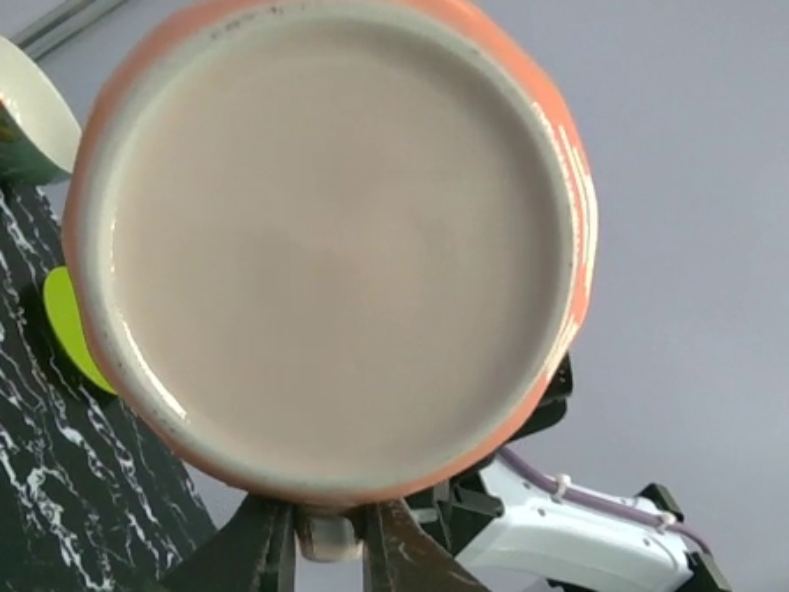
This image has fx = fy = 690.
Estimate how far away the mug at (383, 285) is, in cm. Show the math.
Actual span ≈ 7.8 cm
Endpoints: (140, 42), (521, 423)
Span in the image = √((521 − 140)² + (423 − 42)²) = 539 px
Depth = focal length × actual span / span in the image = 690 × 7.8 / 539 = 10.0 cm
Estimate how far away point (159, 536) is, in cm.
69.2
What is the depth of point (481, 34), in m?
0.094
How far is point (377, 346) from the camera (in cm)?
10.3
